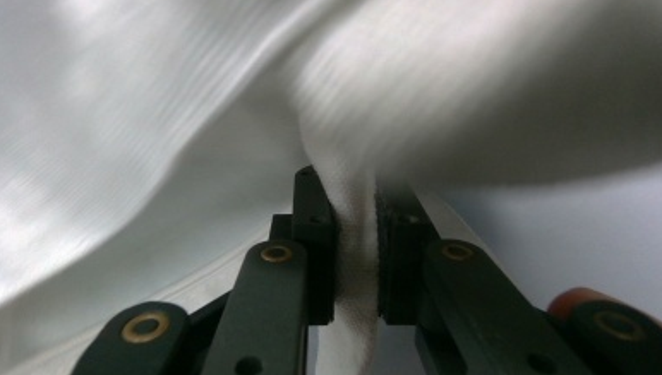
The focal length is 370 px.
Along the camera's viewing axis, the spot at (x=333, y=223) is 0.083 metres out.
The estimated depth of the spot at (x=438, y=298) from the camera is 0.066 metres.
The spot at (x=439, y=266) is at a depth of 0.069 metres.
Comparing how far the spot at (x=177, y=261) and the spot at (x=237, y=286) are from the camera, the nearer is the spot at (x=237, y=286).
The camera is separated from the spot at (x=486, y=279) by 0.066 metres.
The distance separating the spot at (x=333, y=223) and the spot at (x=439, y=266) is roughly 0.025 metres.
The range from the camera to the spot at (x=282, y=291) is 0.063 metres.
